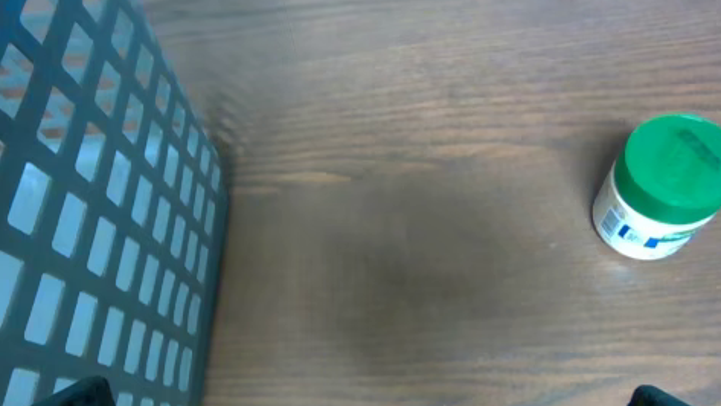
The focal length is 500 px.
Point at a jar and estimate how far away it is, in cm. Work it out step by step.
Location: (674, 177)
Opposite edges: (616, 251), (712, 123)
Apparent span = √((712 - 616)² + (251 - 123)²) = 160 px
Actual span ≈ 10.0 cm
Depth = focal length · actual span / apparent span = 500 · 10.0 / 160 = 31.2 cm
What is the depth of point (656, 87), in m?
0.411
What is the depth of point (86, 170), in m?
0.221
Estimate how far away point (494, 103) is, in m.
0.427
